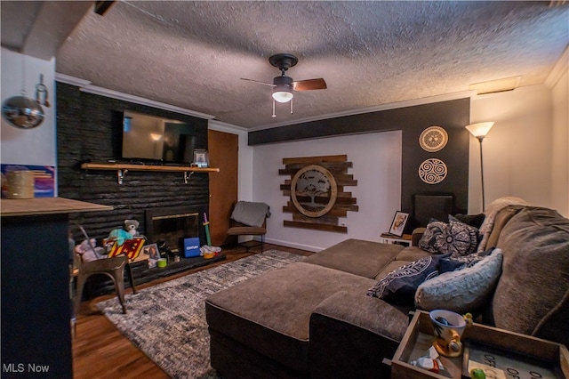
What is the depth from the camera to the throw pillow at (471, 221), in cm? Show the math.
Opposite edges: (454, 215), (481, 225)
Actual size across the view ≈ 30.5 cm
Apparent size = sqrt((481 - 454)^2 + (225 - 215)^2) = 29 px
Focal length ≈ 260 px
Depth = focal length * actual size / apparent size = 260 * 30.5 / 29 = 273.4 cm
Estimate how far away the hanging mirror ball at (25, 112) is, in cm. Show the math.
Opposite edges: (1, 112), (44, 112)
Actual size across the view ≈ 27.5 cm
Apparent size = 44 - 1 = 43 px
Depth = focal length * actual size / apparent size = 260 * 27.5 / 43 = 166.3 cm
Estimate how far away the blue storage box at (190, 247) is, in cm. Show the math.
Opposite edges: (192, 237), (192, 257)
Actual size across the view ≈ 31.7 cm
Apparent size = 257 - 237 = 20 px
Depth = focal length * actual size / apparent size = 260 * 31.7 / 20 = 412.1 cm
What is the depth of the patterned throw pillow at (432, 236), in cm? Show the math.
Opposite edges: (436, 219), (428, 251)
Actual size across the view ≈ 34.0 cm
Apparent size = sqrt((436 - 428)^2 + (251 - 219)^2) = 33 px
Depth = focal length * actual size / apparent size = 260 * 34.0 / 33 = 267.9 cm
